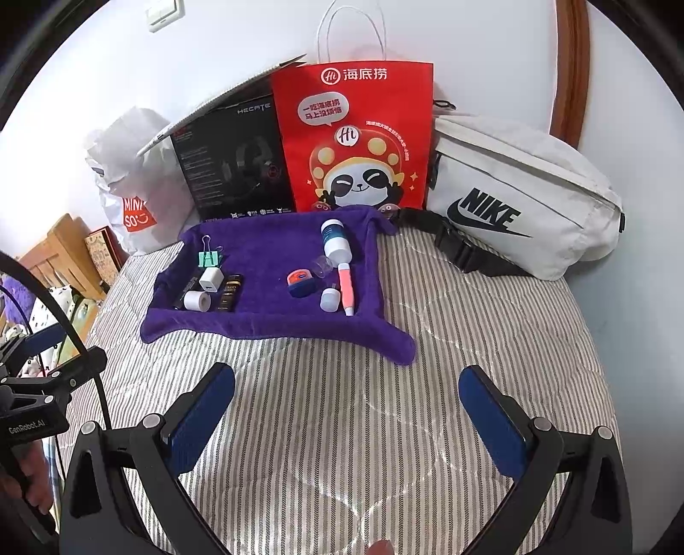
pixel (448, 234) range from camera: 36.3 cm
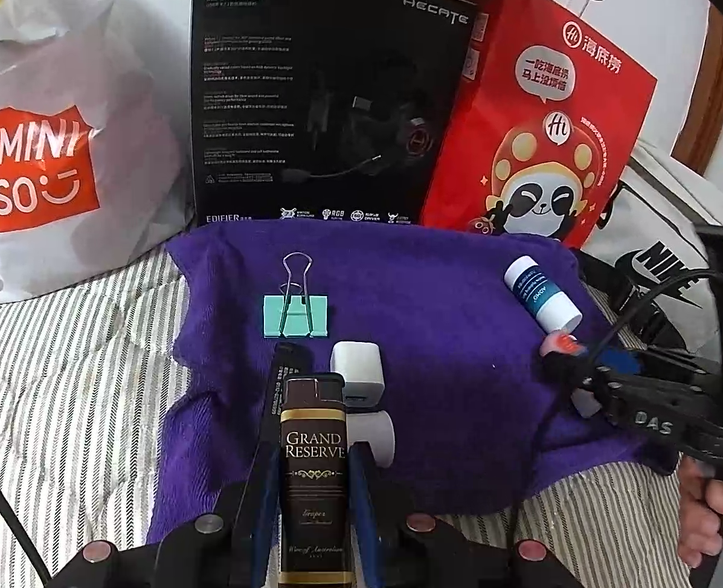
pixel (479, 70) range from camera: 25.2 cm
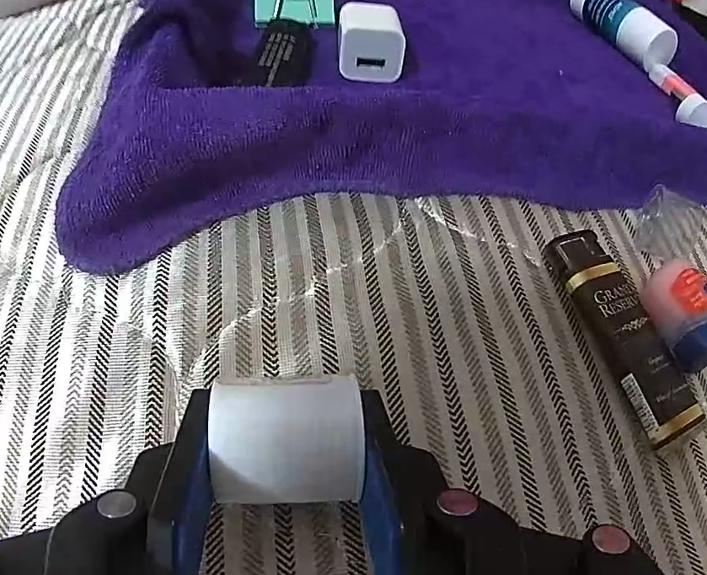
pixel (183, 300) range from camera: 14.3 cm
